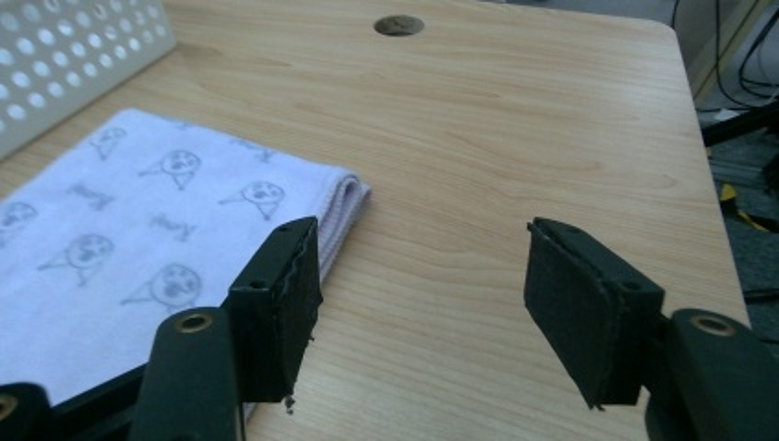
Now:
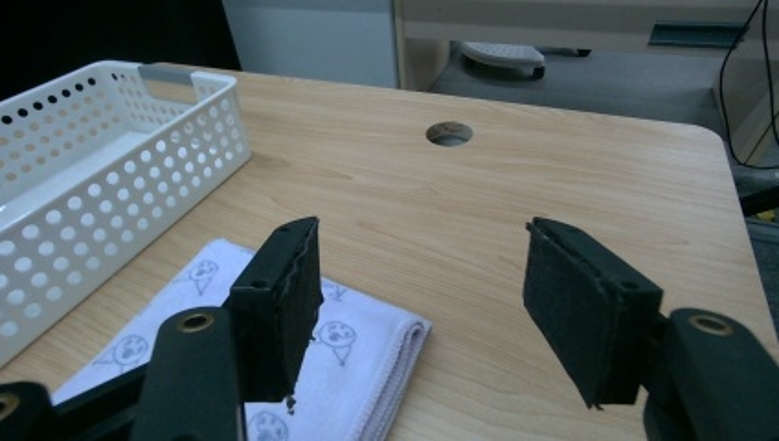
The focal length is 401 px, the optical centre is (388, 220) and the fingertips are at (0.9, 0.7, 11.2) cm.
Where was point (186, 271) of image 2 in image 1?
[89, 138]
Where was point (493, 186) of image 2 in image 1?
[443, 71]
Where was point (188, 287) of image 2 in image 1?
[89, 154]
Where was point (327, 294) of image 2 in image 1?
[253, 158]
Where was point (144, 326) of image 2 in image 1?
[34, 193]
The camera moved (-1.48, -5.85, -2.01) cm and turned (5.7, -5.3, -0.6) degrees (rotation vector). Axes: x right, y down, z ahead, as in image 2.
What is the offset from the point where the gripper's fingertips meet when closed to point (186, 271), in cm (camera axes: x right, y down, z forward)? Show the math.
Same point in image 1: (89, 138)
Lens distortion: small
Without the rotation = (89, 138) rotated by (-5.7, 5.3, 0.6) degrees = (148, 180)
Parallax in y = 180 - 271 = -91 px
Pixels from centre = 180 - 220 = -40 px
Depth = (focal length * move down - pixels from centre * move ahead) / parallax = (401 * (-5.85) - (-40) * (-2.01)) / (-91) = (-2345.85 - 80.4) / (-91) = -2426.25 / (-91) = 26.7 cm
Right of the camera: about -13.6 cm
Down from the camera: about 3.4 cm
Offset = (right, down, depth) - fingertips = (-13.6, 3.4, 26.7) - (0.9, 0.7, 11.2) = (-14.5, 2.7, 15.5) cm
If I closed now, would that point be between the fingertips? no
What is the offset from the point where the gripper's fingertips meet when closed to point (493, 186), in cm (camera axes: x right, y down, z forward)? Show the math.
Same point in image 1: (443, 71)
Lens distortion: small
Without the rotation = (443, 71) rotated by (-5.7, 5.3, 0.6) degrees = (480, 114)
Parallax in y = 114 - 186 = -72 px
Pixels from centre = 114 - 220 = -106 px
Depth = (focal length * move down - pixels from centre * move ahead) / parallax = (401 * (-5.85) - (-106) * (-2.01)) / (-72) = (-2345.85 - 213.06) / (-72) = -2558.91 / (-72) = 35.5 cm
Right of the camera = (x - centre x) * depth / focal length = (493 - 388) * 35.5 / 401 = 9.3 cm
Down from the camera = (y - centre y) * depth / focal length = (186 - 220) * 35.5 / 401 = -3.0 cm
Offset = (right, down, depth) - fingertips = (9.3, -3.0, 35.5) - (0.9, 0.7, 11.2) = (8.4, -3.7, 24.3) cm
If I closed now, would that point be between the fingertips? no
